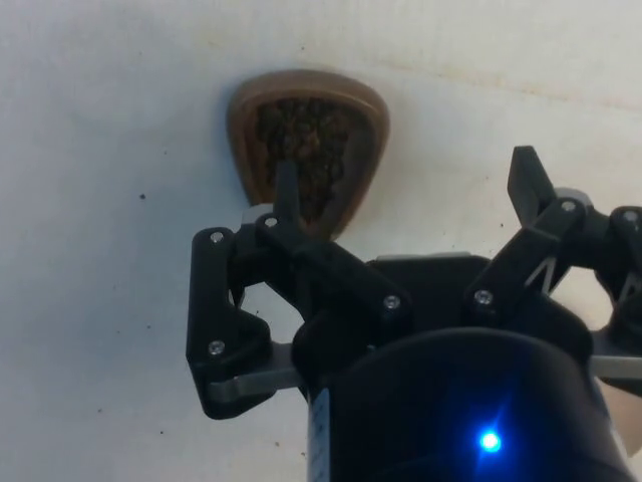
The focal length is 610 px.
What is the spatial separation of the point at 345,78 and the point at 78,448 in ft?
1.054

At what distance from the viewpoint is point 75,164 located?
315 mm

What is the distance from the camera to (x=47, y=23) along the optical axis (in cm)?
27.8

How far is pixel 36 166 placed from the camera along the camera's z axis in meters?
0.316

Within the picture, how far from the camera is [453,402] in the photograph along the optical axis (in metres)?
0.110

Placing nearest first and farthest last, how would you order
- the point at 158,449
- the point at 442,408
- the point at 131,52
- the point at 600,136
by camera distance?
1. the point at 442,408
2. the point at 131,52
3. the point at 600,136
4. the point at 158,449

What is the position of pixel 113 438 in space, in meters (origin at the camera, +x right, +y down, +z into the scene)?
(-0.146, 0.130, 0.430)

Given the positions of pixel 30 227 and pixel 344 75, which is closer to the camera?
pixel 344 75

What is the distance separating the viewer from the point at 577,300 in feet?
1.218

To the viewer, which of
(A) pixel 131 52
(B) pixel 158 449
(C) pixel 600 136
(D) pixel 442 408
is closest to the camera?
(D) pixel 442 408

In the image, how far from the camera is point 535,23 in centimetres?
28.2

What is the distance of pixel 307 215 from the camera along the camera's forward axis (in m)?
0.325

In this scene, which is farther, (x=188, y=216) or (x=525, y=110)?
(x=188, y=216)

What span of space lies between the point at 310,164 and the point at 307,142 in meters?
0.012

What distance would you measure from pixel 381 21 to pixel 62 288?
0.232 meters

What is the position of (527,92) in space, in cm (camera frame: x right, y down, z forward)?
(9.9, -7.7, 29.9)

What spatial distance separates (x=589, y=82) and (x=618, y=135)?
0.034m

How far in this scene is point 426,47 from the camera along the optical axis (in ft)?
0.939

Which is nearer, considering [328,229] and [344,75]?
[344,75]

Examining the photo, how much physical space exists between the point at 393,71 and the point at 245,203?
10.3cm

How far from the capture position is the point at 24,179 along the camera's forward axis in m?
0.320

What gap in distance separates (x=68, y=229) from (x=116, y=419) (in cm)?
15.1

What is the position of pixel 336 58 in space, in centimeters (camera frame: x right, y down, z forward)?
(0.6, -9.1, 28.8)
